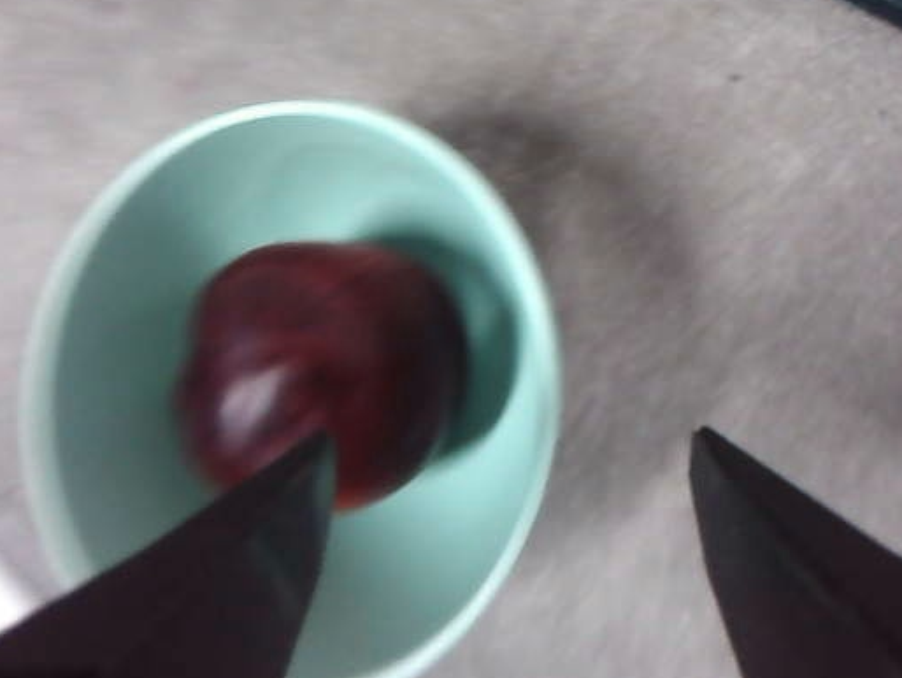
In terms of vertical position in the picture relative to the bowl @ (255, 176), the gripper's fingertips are further down.
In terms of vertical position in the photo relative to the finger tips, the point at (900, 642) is further down.
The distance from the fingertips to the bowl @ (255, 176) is 0.10 m.
